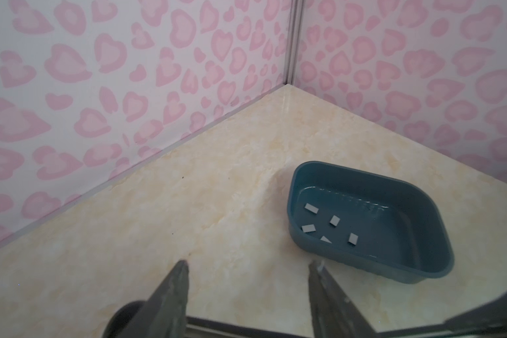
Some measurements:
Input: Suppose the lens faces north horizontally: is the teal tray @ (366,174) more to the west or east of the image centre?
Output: east
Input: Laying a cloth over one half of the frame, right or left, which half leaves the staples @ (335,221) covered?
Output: right
